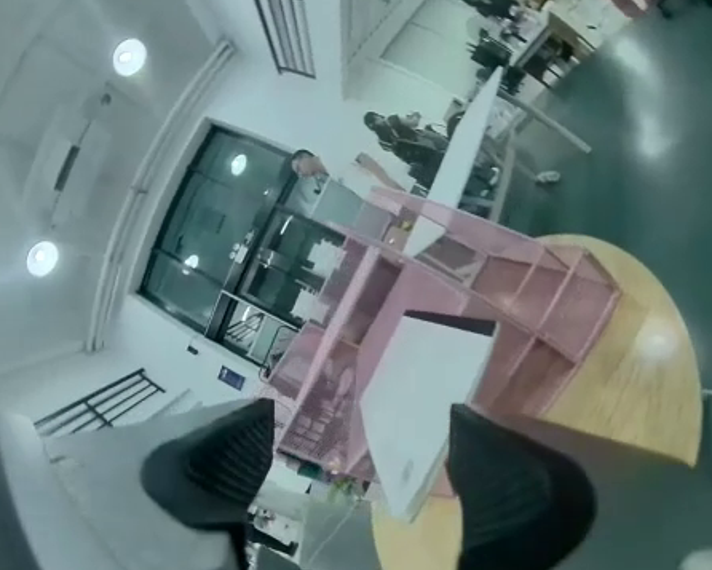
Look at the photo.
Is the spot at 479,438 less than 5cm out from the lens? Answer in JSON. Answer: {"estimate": false}
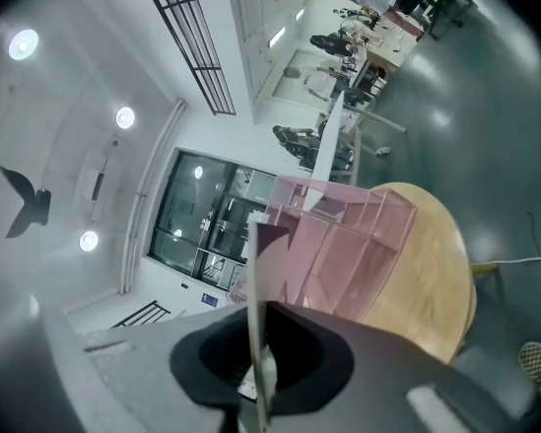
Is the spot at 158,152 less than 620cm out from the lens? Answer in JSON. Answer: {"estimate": true}
